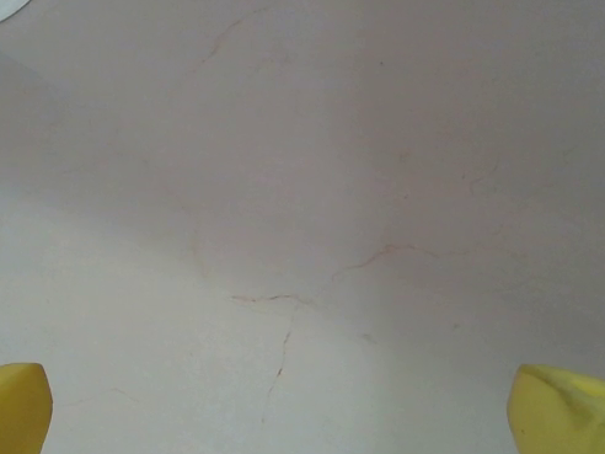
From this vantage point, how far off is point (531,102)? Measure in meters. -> 0.205 m
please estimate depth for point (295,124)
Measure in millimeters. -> 251 mm
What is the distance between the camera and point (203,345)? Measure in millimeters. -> 245 mm
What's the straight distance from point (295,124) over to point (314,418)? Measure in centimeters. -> 14.2 cm
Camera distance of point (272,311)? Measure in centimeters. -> 23.3 cm
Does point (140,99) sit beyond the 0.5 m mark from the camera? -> No
